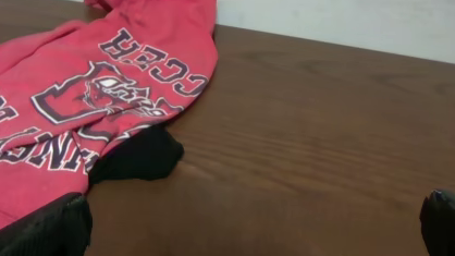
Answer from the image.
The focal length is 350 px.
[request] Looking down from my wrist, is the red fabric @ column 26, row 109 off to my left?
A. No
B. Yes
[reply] B.
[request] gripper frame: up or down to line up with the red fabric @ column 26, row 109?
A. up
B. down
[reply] B.
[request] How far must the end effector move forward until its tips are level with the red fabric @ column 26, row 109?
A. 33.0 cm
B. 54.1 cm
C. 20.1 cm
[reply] C.
